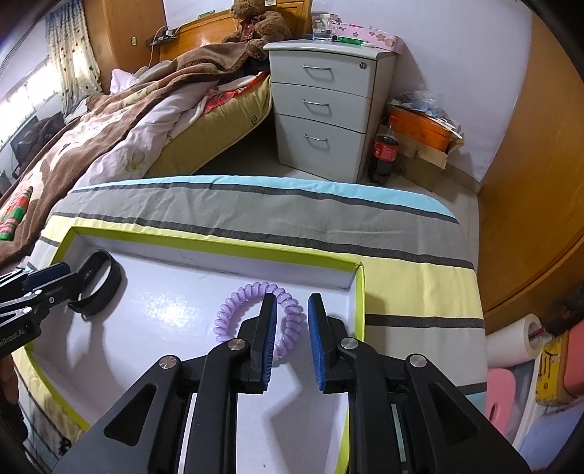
The camera depth at the point at column 236, row 210 is 18.9 cm.
The depth of the point at column 239, row 307 is 13.7 cm.
Given the point at column 151, row 99 and the point at column 169, row 236, the farther one from the lens is the point at column 151, row 99.
The estimated depth of the point at column 362, row 74 from the camera is 51.5 cm.
The estimated depth of the point at column 277, row 200 from the camera is 19.2 cm.
